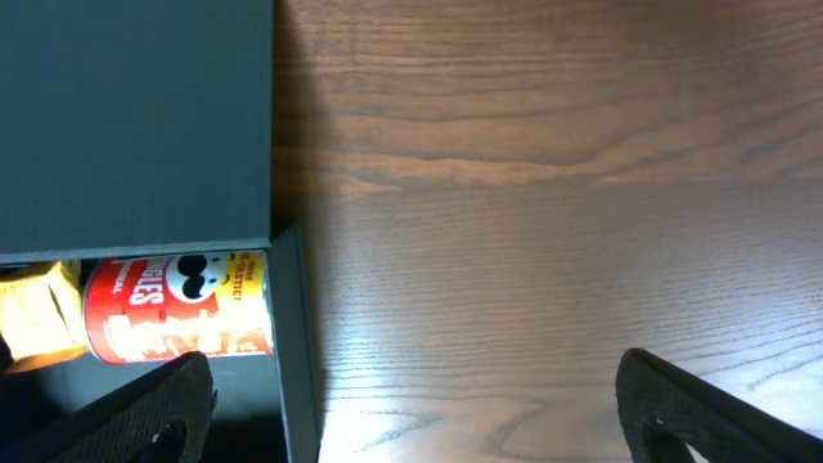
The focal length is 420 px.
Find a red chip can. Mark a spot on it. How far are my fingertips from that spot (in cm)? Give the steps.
Where the fingertips would meet: at (407, 383), depth ≈ 9.5 cm
Red chip can: at (172, 306), depth ≈ 22.4 cm
Forward = object depth - fingertip depth = 22.4 - 9.5 = 12.9 cm
Right of the fingertips ≈ -12.6 cm
Down from the fingertips ≈ 0.7 cm
Straight-line distance = √(forward² + right² + down²) = √(12.9² + (-12.6)² + 0.7²) = 18.0 cm
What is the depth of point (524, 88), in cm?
28.6
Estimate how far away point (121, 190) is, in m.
0.211
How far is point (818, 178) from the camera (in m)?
0.318
